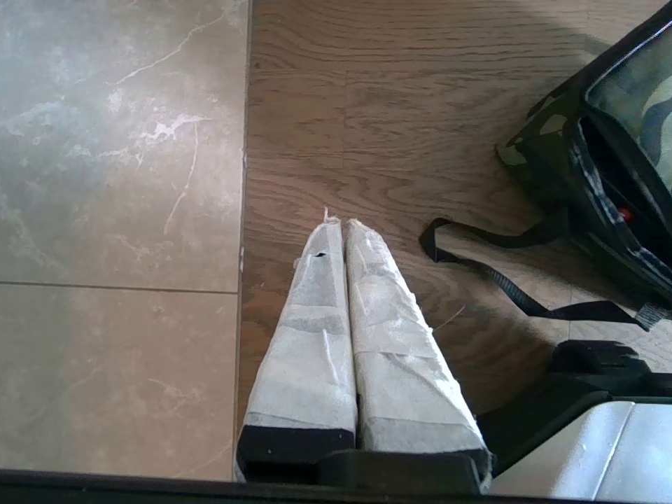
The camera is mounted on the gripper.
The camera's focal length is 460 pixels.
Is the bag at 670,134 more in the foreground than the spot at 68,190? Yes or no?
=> Yes.
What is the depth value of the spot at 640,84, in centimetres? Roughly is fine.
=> 43 cm.
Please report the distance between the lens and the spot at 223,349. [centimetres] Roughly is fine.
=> 59 cm.
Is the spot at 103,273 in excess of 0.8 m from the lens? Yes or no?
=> No.
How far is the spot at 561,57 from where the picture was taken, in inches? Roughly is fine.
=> 24 in.
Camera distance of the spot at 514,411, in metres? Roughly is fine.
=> 0.42 m.
